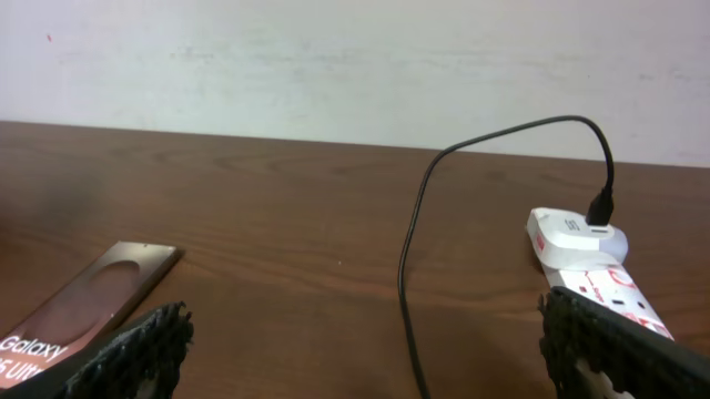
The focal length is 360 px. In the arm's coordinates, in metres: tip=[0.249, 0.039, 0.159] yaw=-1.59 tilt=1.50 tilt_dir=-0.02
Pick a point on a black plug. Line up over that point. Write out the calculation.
Black plug: at (600, 211)
Going straight down, the gripper lands: below the picture
Error right in the picture ≈ 0.215 m
Error up in the picture ≈ 0.202 m
Picture right, in the arm's axes = (cos(yaw), sin(yaw)) = (cos(-1.59), sin(-1.59)) = (-0.019, -1.000)
Picture up, in the arm's axes = (-sin(yaw), cos(yaw)) = (1.000, -0.019)
Move = error right * picture right + error up * picture up = 0.215 * (-0.019, -1.000) + 0.202 * (1.000, -0.019) = (0.198, -0.219) m
Target = tip + move = (0.249, 0.039) + (0.198, -0.219) = (0.447, -0.180) m
Length of the move = sqrt(0.198^2 + (-0.219)^2) = 0.295 m
Lined up already (within 0.02 m)? 0.295 >= 0.02, so no
